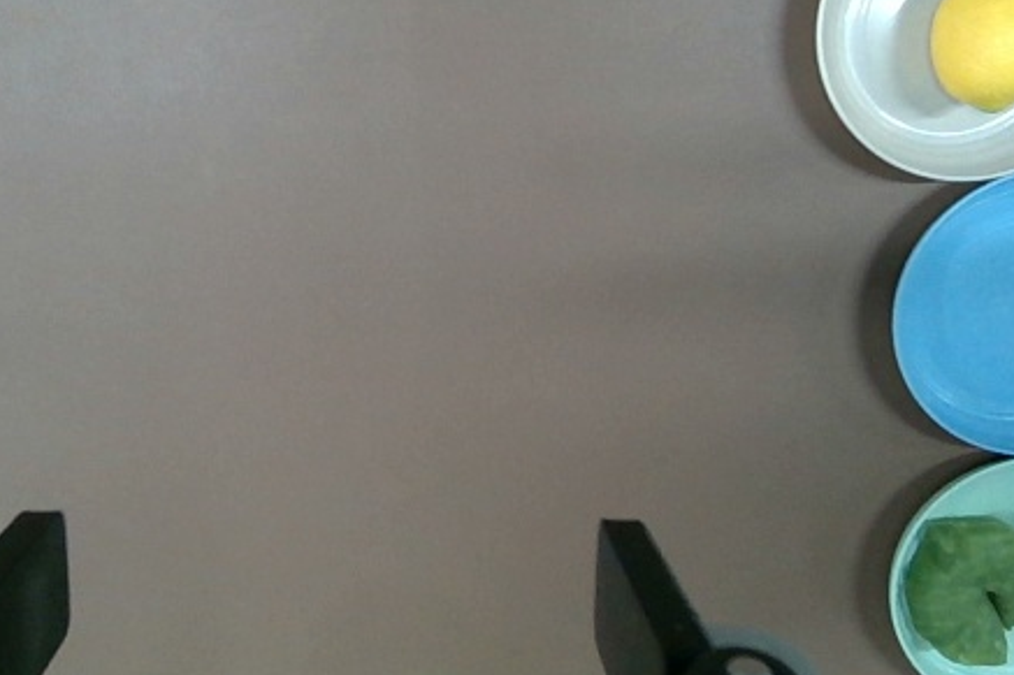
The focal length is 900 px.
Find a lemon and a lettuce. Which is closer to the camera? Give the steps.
Lemon: pixel (991, 35), depth ≈ 52.8 cm
Lettuce: pixel (987, 588), depth ≈ 62.3 cm
Compare the depths: 52.8 < 62.3
Closer: lemon
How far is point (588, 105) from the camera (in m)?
0.605
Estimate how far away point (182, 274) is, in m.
0.634
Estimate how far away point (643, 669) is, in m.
0.120
